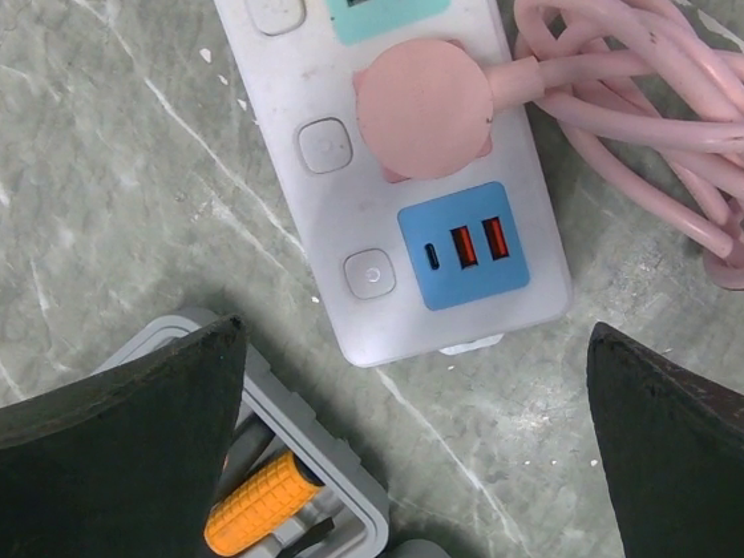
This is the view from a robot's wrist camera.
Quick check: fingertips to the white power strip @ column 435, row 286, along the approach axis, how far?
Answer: Roughly 2.7 centimeters.
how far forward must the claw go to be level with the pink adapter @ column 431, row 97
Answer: 4.7 centimeters or so.
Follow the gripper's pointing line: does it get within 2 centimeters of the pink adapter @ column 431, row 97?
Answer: No.
